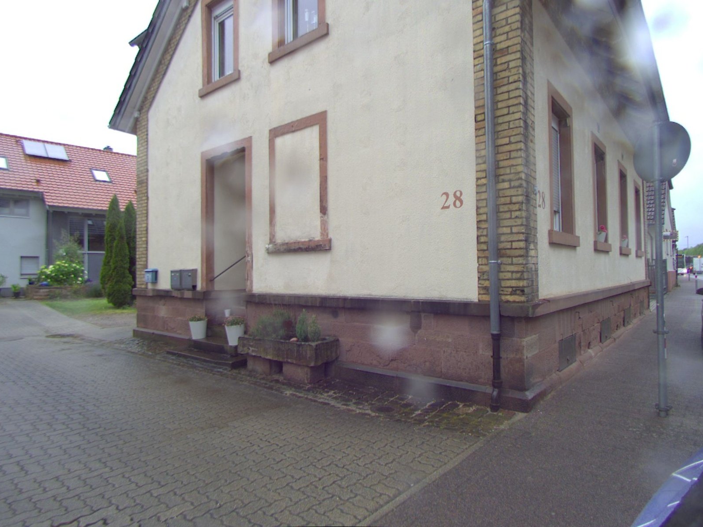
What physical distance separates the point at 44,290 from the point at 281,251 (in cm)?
1827

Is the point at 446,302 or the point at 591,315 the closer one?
the point at 446,302

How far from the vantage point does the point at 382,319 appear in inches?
232

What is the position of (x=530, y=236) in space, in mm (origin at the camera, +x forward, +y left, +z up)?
(4840, -1950, 287)

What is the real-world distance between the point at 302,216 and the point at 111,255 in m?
13.3

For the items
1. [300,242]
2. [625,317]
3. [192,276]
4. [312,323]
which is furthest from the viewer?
[625,317]

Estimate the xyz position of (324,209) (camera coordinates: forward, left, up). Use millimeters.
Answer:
(6567, 416, 787)

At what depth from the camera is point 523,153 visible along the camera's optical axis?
4.81 meters

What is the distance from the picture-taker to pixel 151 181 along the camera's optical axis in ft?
33.2

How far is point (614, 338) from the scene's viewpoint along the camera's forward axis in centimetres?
835

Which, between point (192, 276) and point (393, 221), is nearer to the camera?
point (393, 221)

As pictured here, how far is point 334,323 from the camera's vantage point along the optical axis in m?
6.47

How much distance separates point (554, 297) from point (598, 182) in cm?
460

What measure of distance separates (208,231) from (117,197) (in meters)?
11.3

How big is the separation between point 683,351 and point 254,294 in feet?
24.1

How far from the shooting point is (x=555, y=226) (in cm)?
603

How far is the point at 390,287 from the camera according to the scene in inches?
231

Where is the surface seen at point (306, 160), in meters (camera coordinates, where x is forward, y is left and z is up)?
(6.89, 0.72, 1.57)

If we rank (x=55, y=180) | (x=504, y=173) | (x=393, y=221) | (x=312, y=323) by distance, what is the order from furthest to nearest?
(x=55, y=180) → (x=312, y=323) → (x=393, y=221) → (x=504, y=173)

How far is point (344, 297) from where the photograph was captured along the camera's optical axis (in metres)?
6.21

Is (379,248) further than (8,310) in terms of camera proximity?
No

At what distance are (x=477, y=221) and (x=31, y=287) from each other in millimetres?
22436

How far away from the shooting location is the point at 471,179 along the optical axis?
5.17 m
